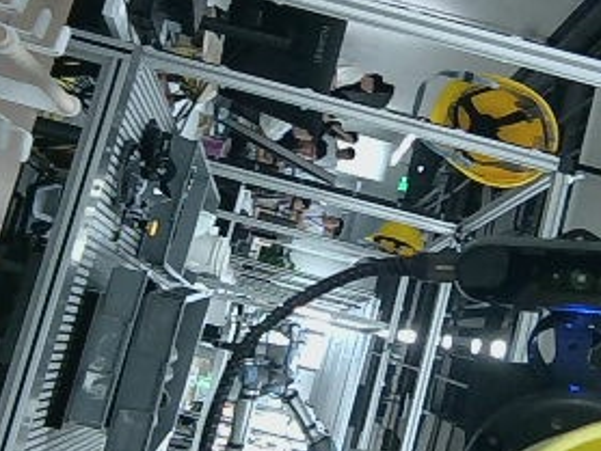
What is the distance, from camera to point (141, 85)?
216.7 centimetres

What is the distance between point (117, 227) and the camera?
233.2 cm

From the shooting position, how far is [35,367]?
1.972m

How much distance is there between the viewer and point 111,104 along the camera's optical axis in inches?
81.22

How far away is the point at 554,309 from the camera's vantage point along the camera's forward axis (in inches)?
14.43

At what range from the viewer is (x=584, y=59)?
4.829 feet

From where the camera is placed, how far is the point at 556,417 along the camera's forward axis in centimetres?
32.3

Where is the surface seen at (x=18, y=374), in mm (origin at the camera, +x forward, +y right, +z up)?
(1963, -547, -290)

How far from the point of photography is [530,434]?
0.324m

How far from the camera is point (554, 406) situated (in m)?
0.325

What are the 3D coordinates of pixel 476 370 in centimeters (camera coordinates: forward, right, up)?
(39.9, 7.1, -5.8)
